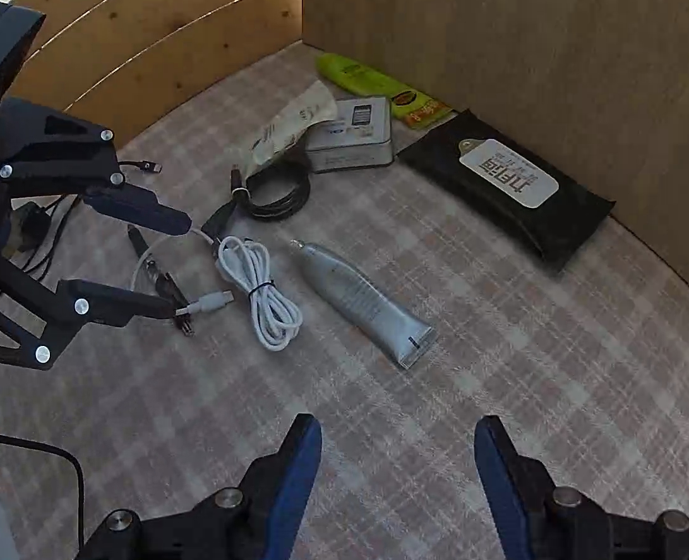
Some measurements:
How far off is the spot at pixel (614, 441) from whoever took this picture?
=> 15.2 cm
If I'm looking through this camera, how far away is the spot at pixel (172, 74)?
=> 37.9 cm
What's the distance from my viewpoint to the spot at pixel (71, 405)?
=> 23.3 cm
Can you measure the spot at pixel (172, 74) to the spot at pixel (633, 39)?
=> 44.3 cm
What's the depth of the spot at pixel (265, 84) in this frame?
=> 38.6 cm
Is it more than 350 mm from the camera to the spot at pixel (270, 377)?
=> nope
